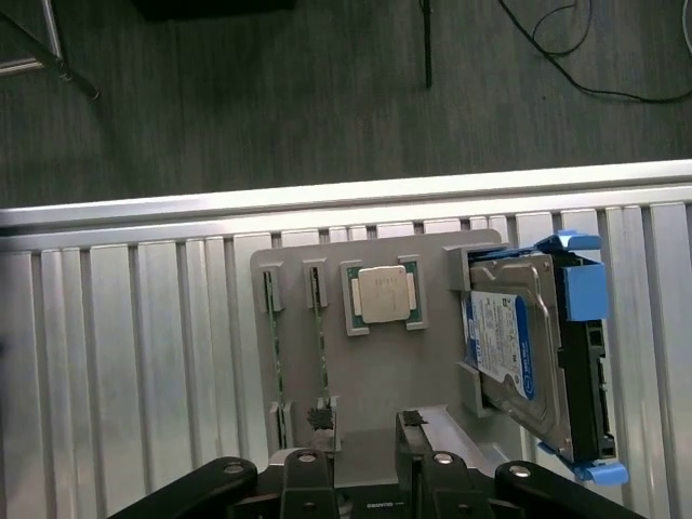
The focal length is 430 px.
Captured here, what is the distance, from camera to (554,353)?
0.683 ft

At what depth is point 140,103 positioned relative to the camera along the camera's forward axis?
118.7 cm

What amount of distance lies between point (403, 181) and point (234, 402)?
0.234m

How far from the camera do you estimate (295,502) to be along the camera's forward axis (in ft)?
0.265

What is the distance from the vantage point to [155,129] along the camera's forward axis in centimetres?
118.5

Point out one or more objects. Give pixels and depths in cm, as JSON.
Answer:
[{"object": "grey holder", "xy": [434, 373], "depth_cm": 34.8}, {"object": "blue bracket", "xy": [586, 292], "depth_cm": 20.0}, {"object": "processor chip", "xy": [381, 294], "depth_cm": 33.5}]

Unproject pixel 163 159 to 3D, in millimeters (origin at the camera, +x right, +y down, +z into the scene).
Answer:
(-506, -293, 1181)

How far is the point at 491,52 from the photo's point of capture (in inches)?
49.00

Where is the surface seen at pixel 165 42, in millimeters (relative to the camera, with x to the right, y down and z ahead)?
(-510, -632, 1200)

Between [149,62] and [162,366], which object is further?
[149,62]

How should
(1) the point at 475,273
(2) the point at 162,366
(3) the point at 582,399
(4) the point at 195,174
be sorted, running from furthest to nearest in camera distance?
(4) the point at 195,174 > (2) the point at 162,366 > (1) the point at 475,273 > (3) the point at 582,399

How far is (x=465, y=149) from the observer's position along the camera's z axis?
1224 mm

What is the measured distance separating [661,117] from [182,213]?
146.0 centimetres

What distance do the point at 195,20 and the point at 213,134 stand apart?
341mm

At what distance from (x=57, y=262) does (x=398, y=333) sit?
0.943ft

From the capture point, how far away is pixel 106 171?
117.4 cm

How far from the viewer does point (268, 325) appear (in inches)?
13.56

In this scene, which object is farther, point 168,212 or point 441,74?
point 441,74
